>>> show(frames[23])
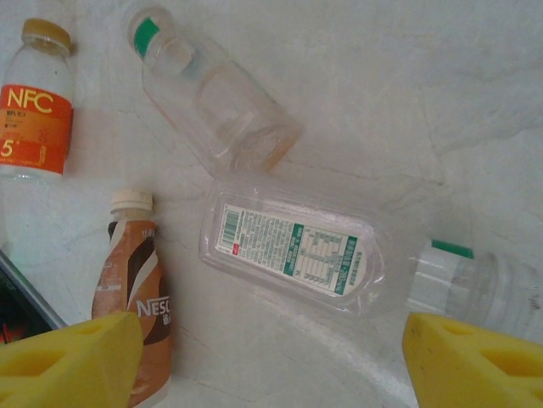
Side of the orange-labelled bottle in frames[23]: left.
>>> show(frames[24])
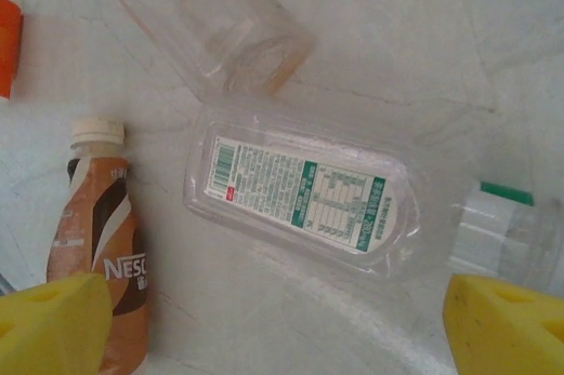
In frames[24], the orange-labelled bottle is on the left.
